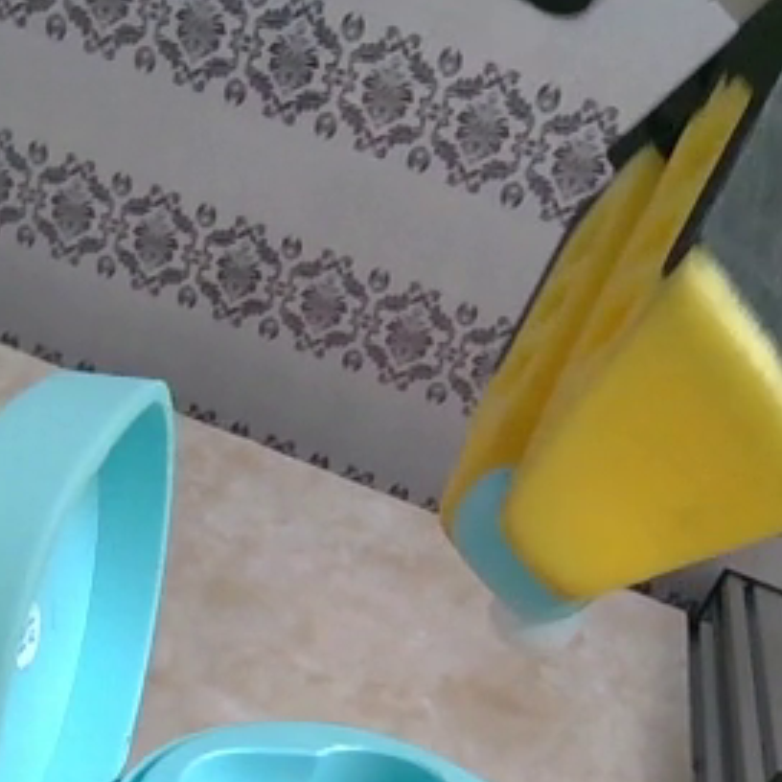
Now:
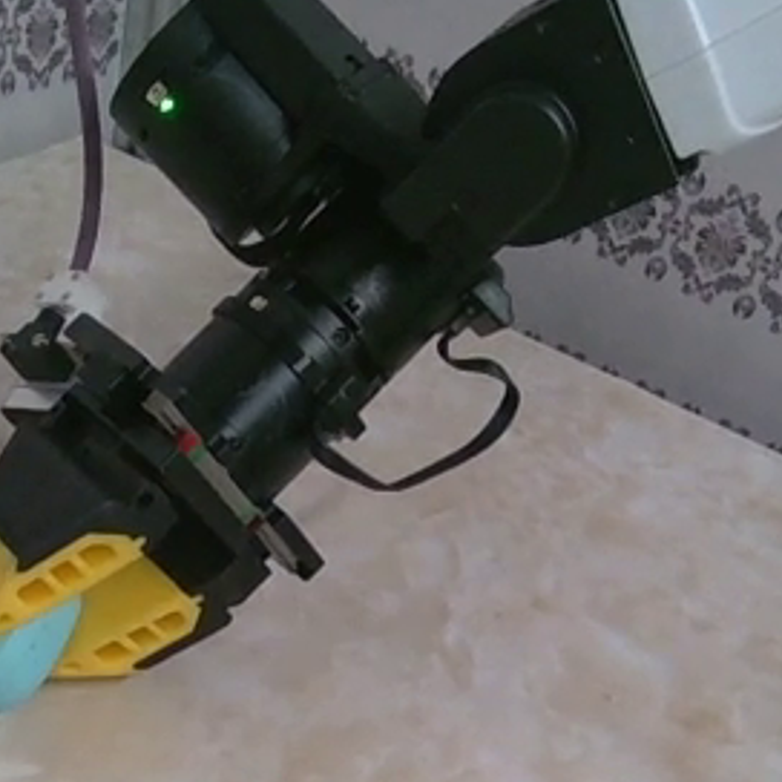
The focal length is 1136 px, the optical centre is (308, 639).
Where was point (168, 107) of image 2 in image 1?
moved
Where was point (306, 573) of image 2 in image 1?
out of view
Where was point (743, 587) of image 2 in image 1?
[357, 635]
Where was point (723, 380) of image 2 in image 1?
[343, 430]
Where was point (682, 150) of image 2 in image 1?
moved
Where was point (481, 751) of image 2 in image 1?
out of view
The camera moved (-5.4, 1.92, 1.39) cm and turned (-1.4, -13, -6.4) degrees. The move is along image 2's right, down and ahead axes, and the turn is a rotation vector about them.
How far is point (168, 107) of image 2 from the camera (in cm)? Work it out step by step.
In image 1: it moved, so can't triangulate
Depth ≈ 34.5 cm
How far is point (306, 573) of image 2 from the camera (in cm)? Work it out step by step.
In image 1: out of view, so can't triangulate
Depth ≈ 39.6 cm
